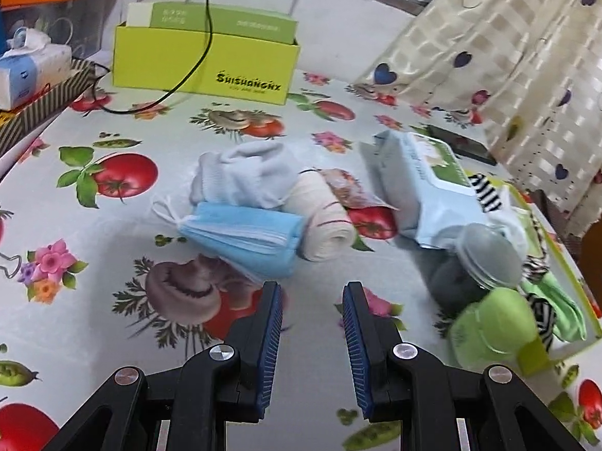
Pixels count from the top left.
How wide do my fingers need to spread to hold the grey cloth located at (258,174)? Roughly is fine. roughly 46 mm
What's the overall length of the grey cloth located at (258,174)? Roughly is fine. roughly 80 mm
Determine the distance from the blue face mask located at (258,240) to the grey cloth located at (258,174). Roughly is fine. roughly 51 mm
